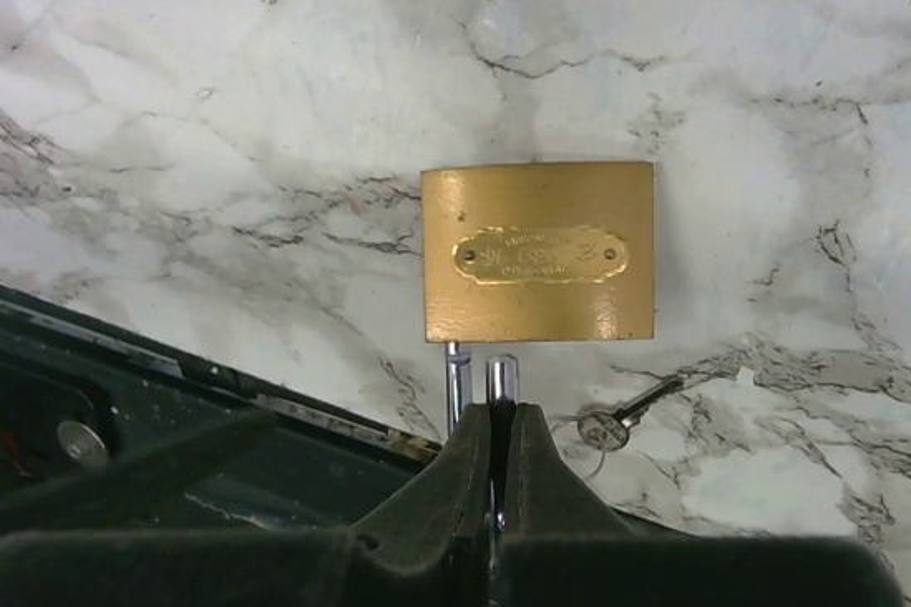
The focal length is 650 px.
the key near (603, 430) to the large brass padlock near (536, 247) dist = 9 cm
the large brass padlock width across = 6 cm
